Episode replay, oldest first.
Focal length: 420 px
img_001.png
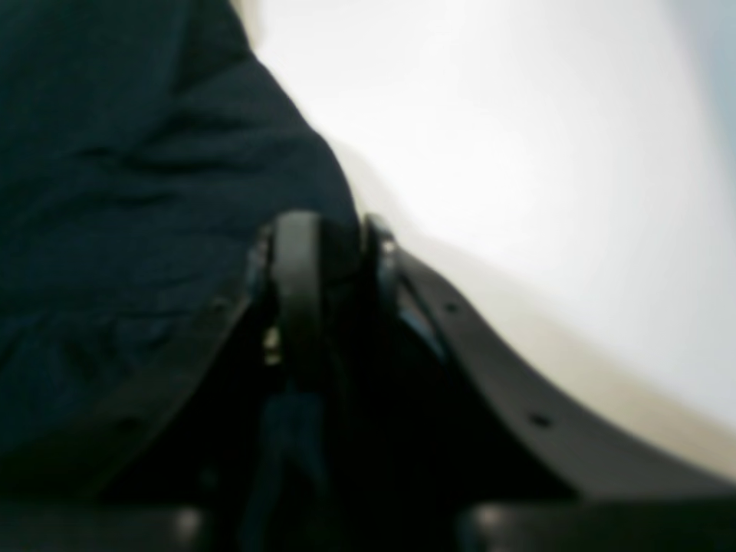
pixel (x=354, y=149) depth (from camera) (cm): 12.9
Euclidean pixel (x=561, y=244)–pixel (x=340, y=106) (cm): 7.7
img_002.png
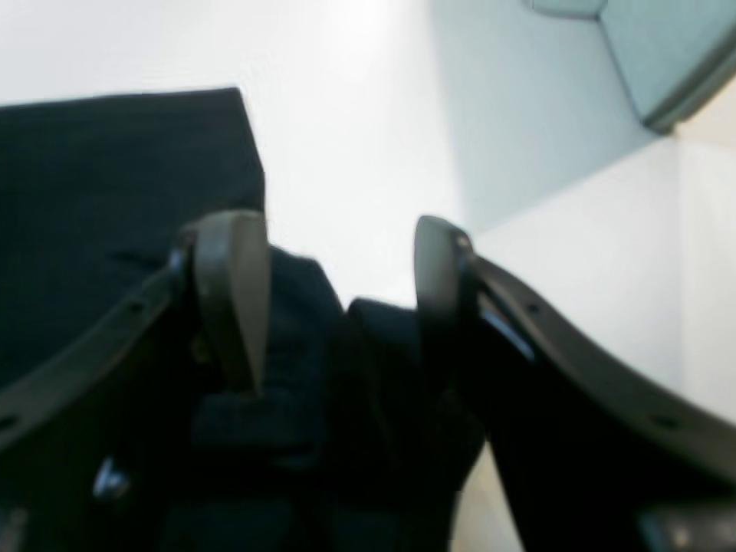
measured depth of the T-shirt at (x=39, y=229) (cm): 17.8
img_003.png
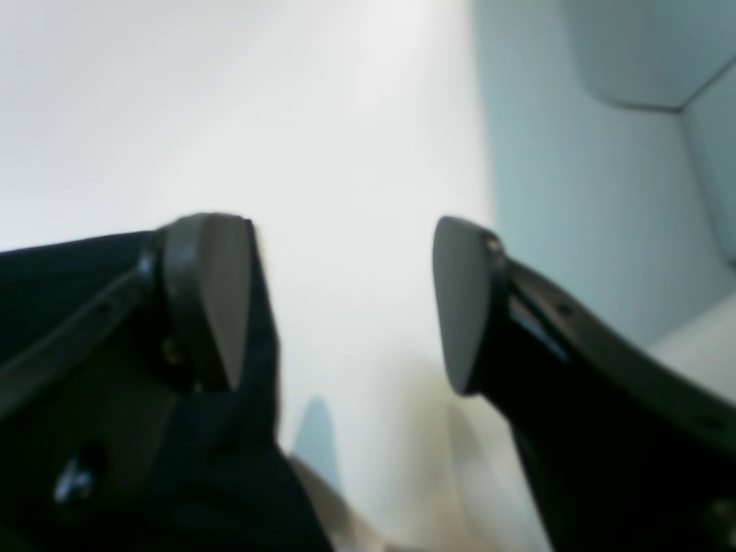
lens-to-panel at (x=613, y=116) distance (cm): 26.2
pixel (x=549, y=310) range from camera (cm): 7.7
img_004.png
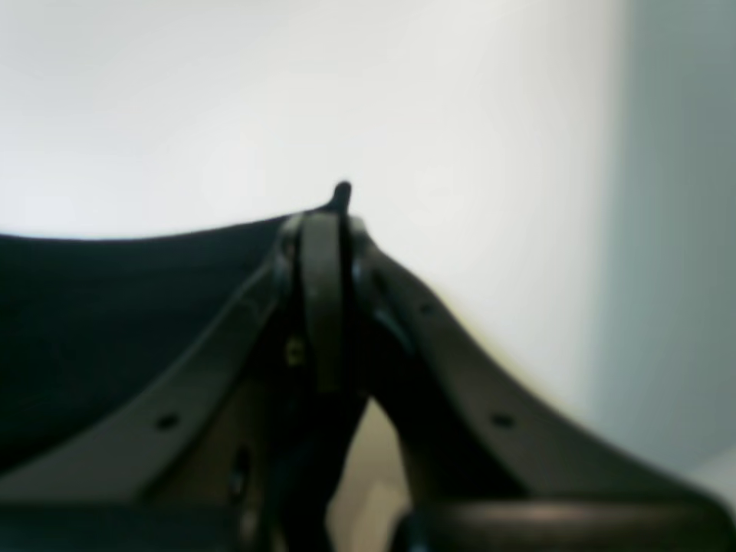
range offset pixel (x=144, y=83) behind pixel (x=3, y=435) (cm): 3.7
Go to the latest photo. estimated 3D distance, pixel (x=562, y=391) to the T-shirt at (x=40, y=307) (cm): 19.3
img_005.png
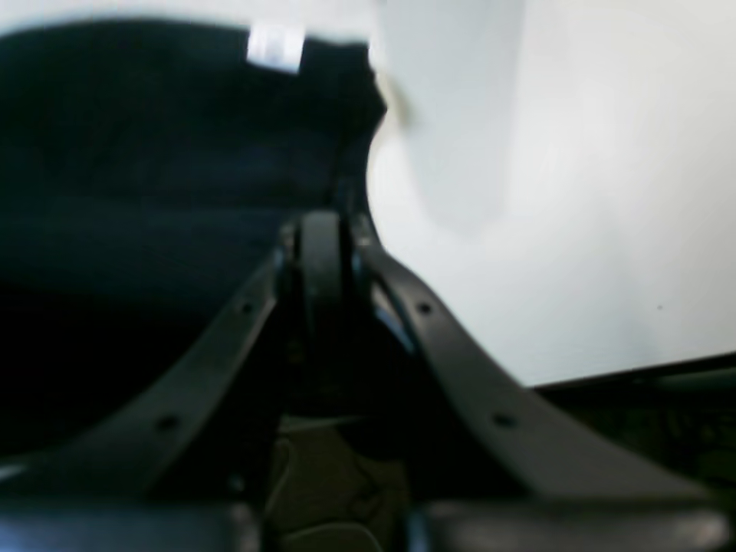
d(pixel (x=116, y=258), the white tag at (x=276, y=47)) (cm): 16.2
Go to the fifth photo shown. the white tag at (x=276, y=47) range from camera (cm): 26.0
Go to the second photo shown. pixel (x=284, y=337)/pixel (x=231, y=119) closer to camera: pixel (x=284, y=337)
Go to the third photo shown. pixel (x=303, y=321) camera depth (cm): 18.5
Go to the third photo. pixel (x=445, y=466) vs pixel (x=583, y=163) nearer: pixel (x=445, y=466)
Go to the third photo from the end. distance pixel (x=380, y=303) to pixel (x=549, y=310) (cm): 12.1
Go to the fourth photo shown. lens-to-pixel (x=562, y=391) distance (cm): 16.4
